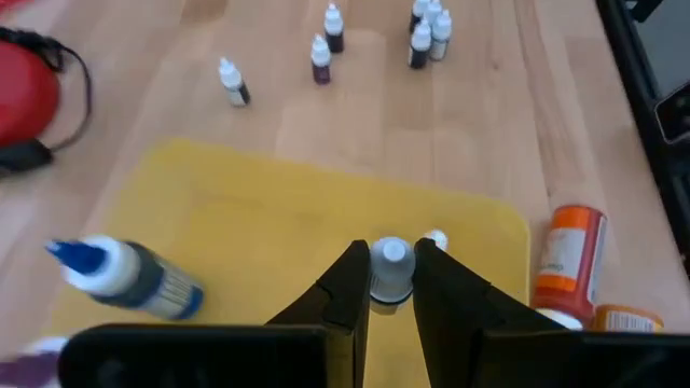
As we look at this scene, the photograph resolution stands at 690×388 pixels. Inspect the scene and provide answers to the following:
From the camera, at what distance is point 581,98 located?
0.336 m

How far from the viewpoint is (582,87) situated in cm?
34.2

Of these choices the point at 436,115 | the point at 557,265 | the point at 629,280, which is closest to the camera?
the point at 557,265

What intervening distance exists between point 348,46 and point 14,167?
319 mm

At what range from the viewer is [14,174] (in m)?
0.299

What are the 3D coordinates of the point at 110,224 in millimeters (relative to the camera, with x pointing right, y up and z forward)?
(-192, -22, 280)

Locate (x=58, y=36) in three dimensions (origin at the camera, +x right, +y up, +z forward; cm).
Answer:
(-31.6, 17.7, 37.7)

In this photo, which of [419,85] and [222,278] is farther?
[419,85]

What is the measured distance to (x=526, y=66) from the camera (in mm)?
354

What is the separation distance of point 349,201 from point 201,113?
0.168 m

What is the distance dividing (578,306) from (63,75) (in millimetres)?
495

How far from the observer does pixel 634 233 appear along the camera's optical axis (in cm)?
27.6

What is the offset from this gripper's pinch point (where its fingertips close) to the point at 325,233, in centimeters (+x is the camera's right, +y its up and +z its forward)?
(-2.8, -0.9, 16.6)

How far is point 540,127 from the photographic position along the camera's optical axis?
0.321m

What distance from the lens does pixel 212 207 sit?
286 millimetres

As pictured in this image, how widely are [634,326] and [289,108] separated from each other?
0.309 metres

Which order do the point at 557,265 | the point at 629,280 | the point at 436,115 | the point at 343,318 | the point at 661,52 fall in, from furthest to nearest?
the point at 661,52, the point at 436,115, the point at 629,280, the point at 557,265, the point at 343,318

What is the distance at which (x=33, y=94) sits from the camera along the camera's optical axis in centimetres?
31.4

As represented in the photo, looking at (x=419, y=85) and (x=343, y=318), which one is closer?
(x=343, y=318)

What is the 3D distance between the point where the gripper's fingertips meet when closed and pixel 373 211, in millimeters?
174

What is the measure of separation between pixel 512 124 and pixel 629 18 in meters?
0.202

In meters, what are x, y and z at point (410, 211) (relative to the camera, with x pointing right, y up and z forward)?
(0.050, -0.011, 0.283)

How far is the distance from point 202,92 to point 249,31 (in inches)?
3.69

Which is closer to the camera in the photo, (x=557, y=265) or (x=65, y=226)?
(x=557, y=265)

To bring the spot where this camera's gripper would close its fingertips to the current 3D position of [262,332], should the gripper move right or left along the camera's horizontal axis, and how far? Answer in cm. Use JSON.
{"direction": "left", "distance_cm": 1.9}

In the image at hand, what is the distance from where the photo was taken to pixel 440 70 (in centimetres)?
35.2

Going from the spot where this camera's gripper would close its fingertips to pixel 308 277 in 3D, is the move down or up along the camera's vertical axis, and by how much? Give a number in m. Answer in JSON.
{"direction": "down", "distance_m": 0.040}
